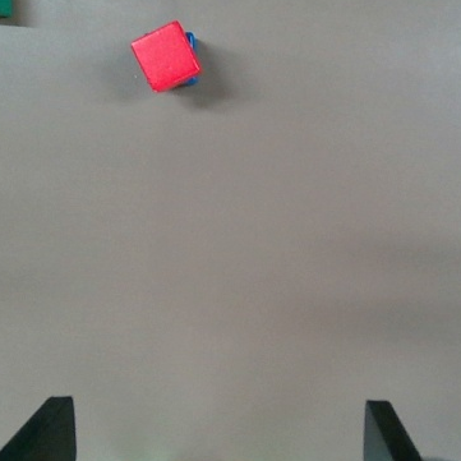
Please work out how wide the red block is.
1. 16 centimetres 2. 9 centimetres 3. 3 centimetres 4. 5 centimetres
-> 4
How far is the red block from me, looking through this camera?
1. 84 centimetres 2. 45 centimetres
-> 2
